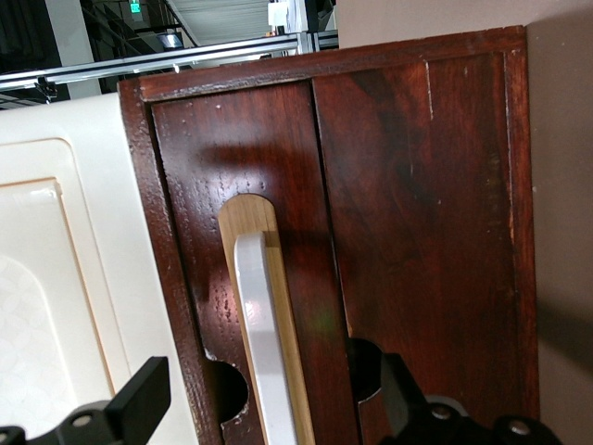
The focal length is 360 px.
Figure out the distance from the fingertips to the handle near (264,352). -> roughly 8 millimetres
